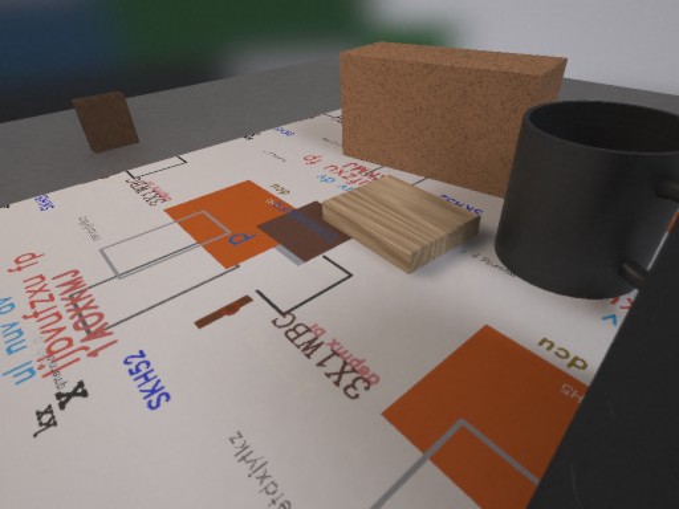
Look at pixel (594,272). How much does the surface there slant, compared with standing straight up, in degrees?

0°.

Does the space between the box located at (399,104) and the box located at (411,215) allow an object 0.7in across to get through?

Yes.

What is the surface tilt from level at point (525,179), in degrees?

90°.

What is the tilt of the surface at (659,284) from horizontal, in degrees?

90°.

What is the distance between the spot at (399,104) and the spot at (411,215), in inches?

4.4in.

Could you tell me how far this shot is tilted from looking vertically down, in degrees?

54°.

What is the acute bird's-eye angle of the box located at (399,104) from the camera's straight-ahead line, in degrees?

51°.

